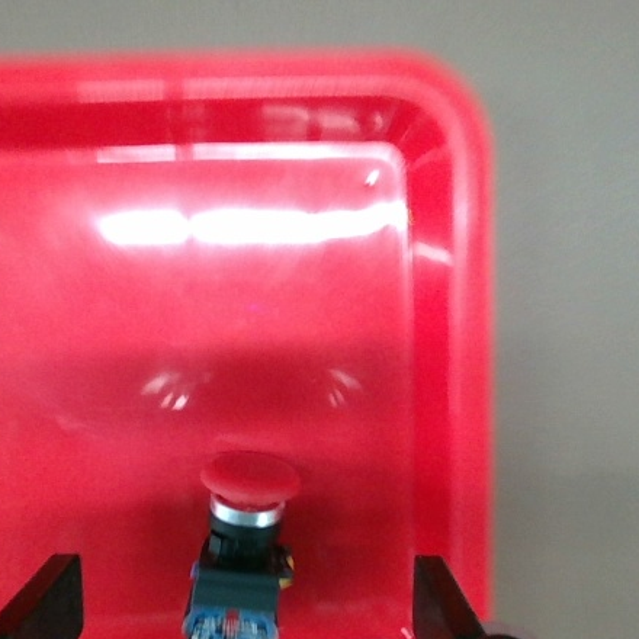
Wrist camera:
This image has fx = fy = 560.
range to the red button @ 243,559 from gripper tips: 4.8 cm
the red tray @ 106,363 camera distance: 22.6 cm
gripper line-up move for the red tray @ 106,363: Left 6.1 cm / up 5.3 cm
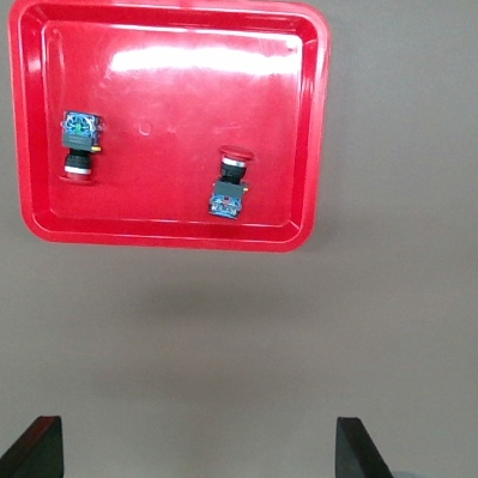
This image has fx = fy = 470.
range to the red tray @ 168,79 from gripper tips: 43.6 cm
